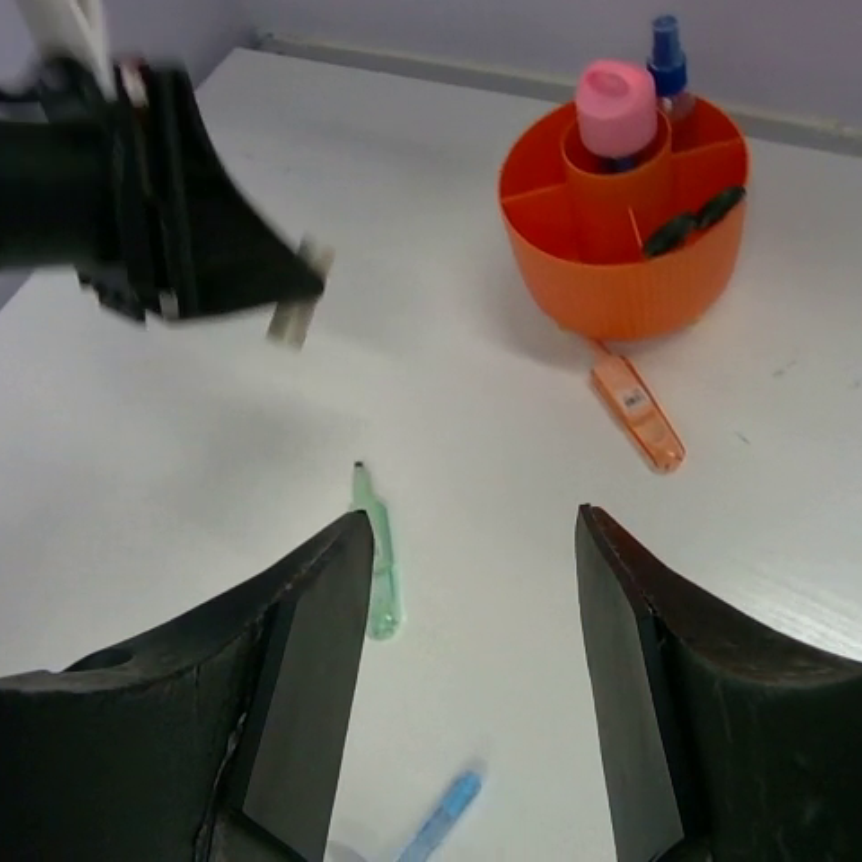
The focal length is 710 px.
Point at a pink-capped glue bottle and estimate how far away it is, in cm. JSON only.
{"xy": [615, 97], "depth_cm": 36.4}
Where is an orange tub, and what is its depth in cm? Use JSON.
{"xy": [579, 219], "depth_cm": 42.5}
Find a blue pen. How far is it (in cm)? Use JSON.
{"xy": [464, 789], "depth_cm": 36.4}
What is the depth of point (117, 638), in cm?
45.6
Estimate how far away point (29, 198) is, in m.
0.246
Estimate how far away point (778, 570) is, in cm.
38.4
